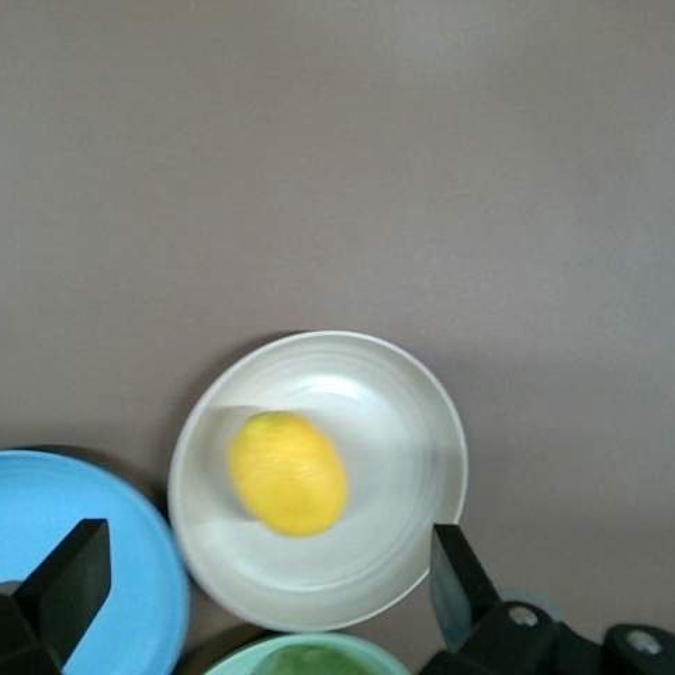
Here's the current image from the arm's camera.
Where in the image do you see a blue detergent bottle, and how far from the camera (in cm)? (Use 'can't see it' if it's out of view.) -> can't see it
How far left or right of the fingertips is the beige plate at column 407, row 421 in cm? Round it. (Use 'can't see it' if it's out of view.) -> right by 8 centimetres
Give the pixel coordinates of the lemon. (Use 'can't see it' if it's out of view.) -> column 288, row 473
